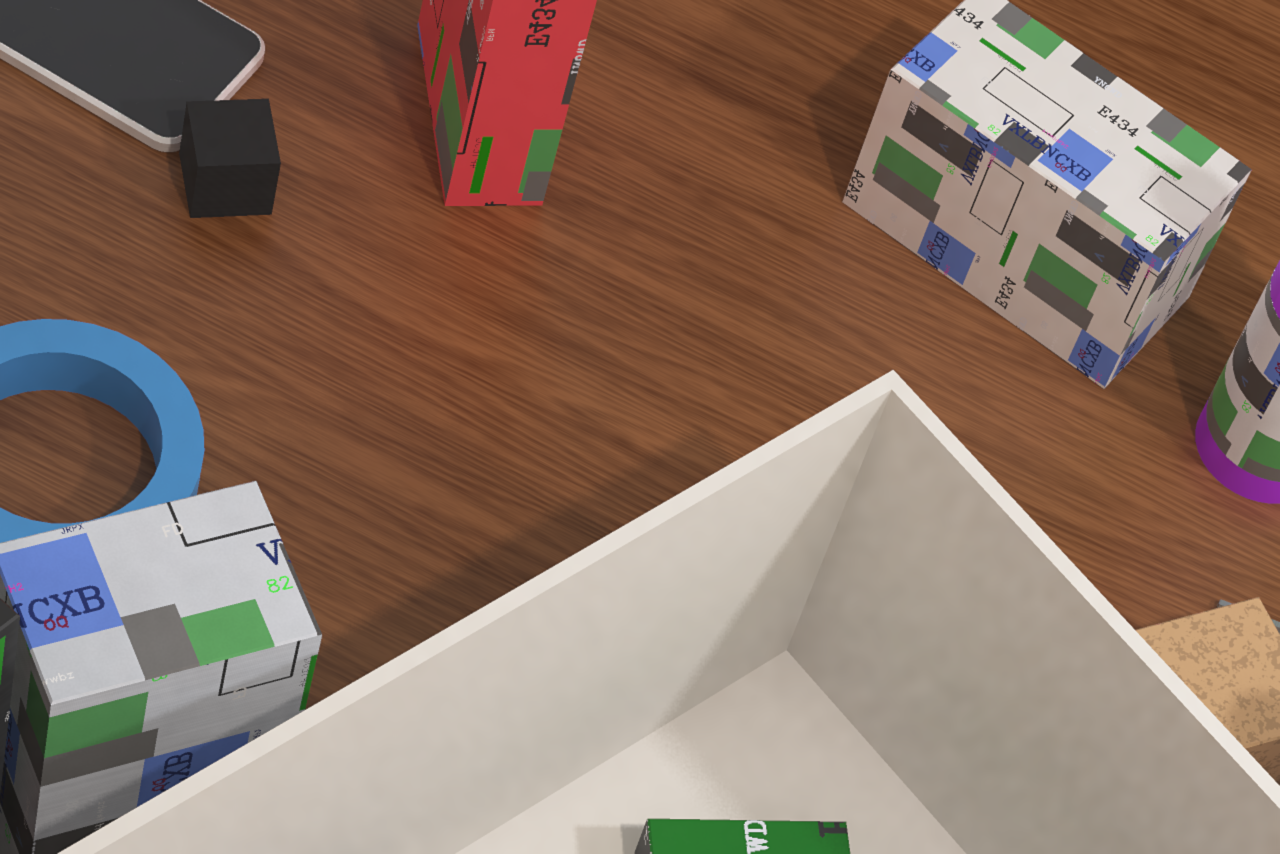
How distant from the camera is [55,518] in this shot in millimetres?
1464

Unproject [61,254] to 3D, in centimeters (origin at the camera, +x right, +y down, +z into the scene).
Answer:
(-22.2, -6.6, 153.4)

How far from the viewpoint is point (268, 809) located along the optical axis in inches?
49.70

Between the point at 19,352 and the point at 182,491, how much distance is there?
3.29 inches

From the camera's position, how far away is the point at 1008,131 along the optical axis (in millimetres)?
1545

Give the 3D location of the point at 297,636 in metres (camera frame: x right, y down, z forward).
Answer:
(-0.109, 0.066, 1.269)

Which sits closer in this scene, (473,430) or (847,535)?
(847,535)

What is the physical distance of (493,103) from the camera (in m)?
1.53

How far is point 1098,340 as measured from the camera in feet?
5.16

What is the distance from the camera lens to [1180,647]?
1450mm

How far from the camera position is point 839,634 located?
145.2cm

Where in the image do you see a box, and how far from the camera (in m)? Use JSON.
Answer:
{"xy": [1043, 184], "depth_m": 1.539}

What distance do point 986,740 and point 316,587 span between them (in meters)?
0.25

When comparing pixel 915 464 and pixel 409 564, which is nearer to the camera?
pixel 915 464

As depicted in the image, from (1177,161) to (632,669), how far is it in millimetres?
325

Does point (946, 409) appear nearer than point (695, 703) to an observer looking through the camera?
No

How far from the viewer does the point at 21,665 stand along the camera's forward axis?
126.5cm

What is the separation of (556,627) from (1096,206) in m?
0.33
